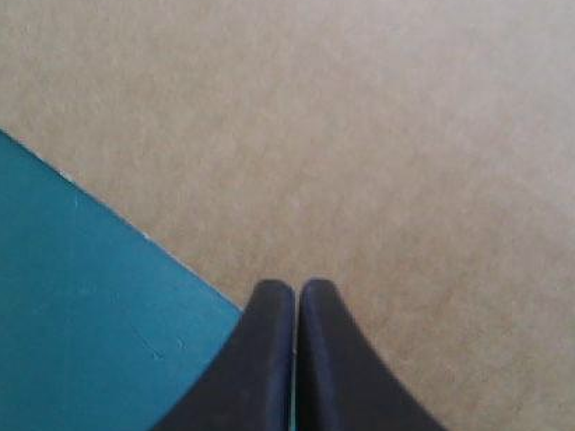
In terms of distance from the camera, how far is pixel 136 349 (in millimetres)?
259

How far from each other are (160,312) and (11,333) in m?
0.056

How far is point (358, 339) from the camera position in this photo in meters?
0.099

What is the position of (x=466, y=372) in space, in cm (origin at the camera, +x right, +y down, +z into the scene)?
(6.2, 5.4, 24.8)

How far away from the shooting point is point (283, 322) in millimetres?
103

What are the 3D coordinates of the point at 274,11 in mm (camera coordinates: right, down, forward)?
(-5, -79, 262)

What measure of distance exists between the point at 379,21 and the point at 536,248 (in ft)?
0.325

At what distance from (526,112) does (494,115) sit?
0.45 inches

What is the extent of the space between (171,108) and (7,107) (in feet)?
0.213

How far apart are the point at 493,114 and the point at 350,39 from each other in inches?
2.33

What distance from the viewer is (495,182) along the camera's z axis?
0.825ft

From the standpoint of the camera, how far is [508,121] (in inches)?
9.95

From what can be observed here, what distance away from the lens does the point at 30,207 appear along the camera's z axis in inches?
10.46

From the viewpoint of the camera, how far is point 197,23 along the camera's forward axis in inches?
10.30

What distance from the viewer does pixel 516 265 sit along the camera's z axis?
248 millimetres

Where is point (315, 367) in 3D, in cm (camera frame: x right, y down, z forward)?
(0.4, 2.0, 9.2)

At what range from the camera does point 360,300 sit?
0.252 m

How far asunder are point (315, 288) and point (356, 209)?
141mm
